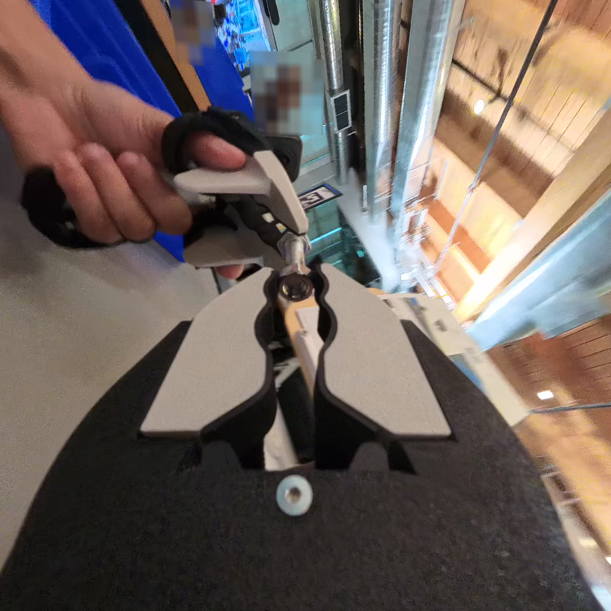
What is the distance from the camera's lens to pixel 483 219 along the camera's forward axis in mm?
3905

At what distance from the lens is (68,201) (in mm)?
161

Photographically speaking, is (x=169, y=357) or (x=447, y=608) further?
(x=169, y=357)

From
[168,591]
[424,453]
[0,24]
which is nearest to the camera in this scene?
[168,591]

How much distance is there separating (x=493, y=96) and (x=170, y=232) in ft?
12.928

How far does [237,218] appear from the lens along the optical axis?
0.655ft

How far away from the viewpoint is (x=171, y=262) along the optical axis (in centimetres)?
42.4

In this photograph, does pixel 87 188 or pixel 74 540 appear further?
pixel 87 188

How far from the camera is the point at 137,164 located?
162mm

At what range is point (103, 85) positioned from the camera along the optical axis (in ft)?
0.545

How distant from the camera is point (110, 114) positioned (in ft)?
0.536

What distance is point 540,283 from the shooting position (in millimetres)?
2397

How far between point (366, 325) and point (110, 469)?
0.072m

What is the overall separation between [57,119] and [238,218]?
11.7cm

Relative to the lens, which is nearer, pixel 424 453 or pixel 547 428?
pixel 424 453

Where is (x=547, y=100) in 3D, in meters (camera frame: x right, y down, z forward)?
(2.070, -1.784, 2.502)

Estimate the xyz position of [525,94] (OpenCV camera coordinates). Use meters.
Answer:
(1.992, -1.938, 2.630)

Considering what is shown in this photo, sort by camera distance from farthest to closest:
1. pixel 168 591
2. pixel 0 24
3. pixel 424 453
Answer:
1. pixel 0 24
2. pixel 424 453
3. pixel 168 591

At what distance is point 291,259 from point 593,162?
2674 mm

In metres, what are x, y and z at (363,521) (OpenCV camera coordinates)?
(0.009, 0.034, 0.048)

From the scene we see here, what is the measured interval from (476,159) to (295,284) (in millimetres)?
4123

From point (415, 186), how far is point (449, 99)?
1.103 m

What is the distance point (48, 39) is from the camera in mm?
171
